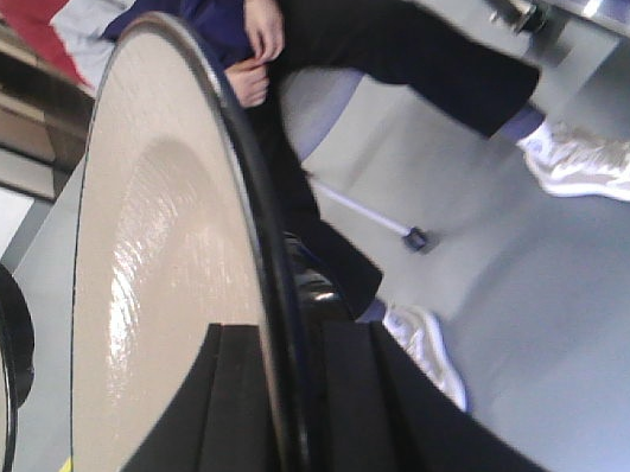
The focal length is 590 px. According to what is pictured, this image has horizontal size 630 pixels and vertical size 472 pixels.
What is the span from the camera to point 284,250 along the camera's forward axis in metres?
0.097

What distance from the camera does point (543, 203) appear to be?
4.081 feet

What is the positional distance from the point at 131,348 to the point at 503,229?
1.169m

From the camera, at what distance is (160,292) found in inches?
8.34

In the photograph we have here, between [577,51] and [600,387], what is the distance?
70.1cm

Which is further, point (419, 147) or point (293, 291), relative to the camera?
point (419, 147)

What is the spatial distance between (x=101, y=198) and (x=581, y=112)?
1.214 m

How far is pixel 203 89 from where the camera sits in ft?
0.346

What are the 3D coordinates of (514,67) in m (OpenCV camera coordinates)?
(0.357, -0.304, 1.058)

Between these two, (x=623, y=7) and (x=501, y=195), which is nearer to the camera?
(x=623, y=7)

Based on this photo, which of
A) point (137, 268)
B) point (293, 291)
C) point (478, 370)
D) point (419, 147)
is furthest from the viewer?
point (419, 147)

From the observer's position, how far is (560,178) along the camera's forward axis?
3.845 ft

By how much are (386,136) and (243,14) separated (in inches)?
26.45

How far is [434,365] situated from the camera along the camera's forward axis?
1272 mm

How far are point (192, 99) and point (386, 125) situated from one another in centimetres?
154.4

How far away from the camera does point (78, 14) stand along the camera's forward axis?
1002mm

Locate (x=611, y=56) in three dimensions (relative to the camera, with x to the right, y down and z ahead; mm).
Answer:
(614, -374, 1232)

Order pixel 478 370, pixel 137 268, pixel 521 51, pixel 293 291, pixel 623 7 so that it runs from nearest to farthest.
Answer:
pixel 293 291, pixel 137 268, pixel 623 7, pixel 478 370, pixel 521 51

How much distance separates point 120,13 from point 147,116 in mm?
946

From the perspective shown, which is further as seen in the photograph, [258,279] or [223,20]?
[223,20]

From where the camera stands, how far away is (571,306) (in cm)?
114.3

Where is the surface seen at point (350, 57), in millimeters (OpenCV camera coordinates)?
(66, -330, 1071)

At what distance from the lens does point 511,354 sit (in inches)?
46.91
